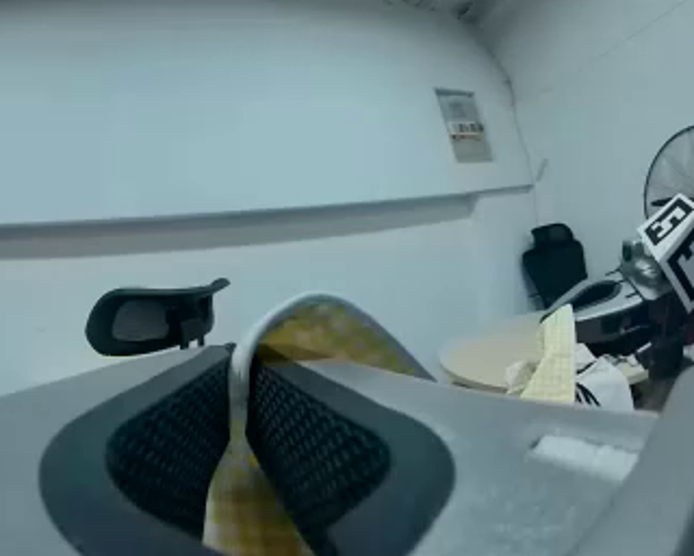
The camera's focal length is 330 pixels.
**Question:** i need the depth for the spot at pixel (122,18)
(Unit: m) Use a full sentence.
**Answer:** The spot at pixel (122,18) sits 1.09 m from the camera.

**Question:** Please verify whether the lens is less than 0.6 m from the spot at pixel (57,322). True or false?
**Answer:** false

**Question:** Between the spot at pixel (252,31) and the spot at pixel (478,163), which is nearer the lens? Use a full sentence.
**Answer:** Of the spot at pixel (478,163) and the spot at pixel (252,31), the lower depth value goes to the spot at pixel (252,31).

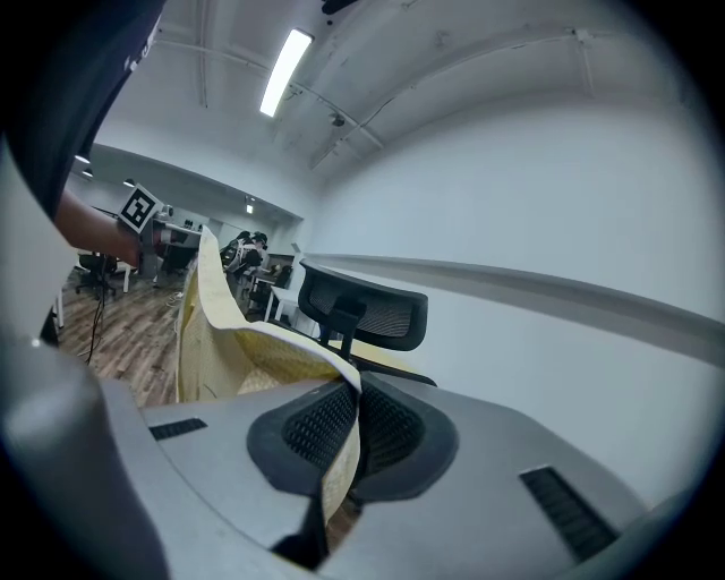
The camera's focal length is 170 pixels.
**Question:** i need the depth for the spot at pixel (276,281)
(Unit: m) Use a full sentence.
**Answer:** The spot at pixel (276,281) sits 3.36 m from the camera.

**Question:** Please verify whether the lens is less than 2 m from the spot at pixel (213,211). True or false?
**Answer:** false

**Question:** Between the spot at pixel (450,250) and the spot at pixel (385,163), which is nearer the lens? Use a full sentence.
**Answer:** Of the spot at pixel (385,163) and the spot at pixel (450,250), the lower depth value goes to the spot at pixel (450,250).

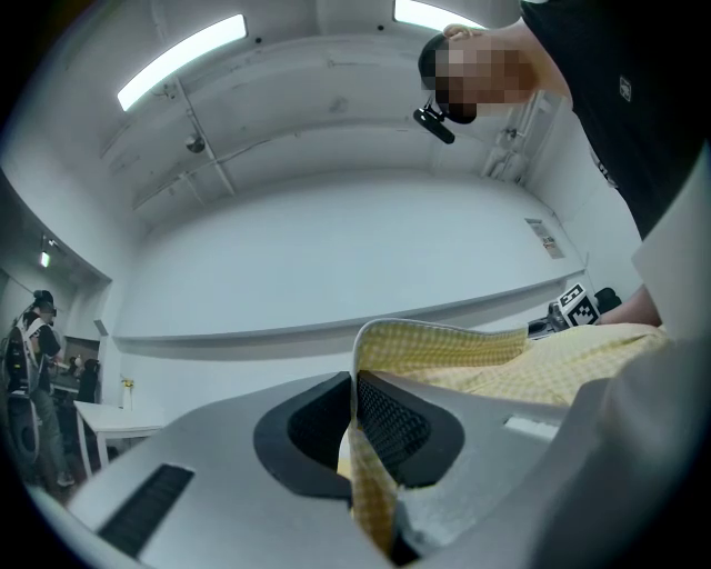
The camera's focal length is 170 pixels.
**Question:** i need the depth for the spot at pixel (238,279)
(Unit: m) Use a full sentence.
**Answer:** The spot at pixel (238,279) sits 1.04 m from the camera.

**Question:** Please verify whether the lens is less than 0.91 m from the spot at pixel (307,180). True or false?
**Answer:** false

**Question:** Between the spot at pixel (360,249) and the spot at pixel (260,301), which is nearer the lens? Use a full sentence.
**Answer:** Of the spot at pixel (260,301) and the spot at pixel (360,249), the lower depth value goes to the spot at pixel (260,301).

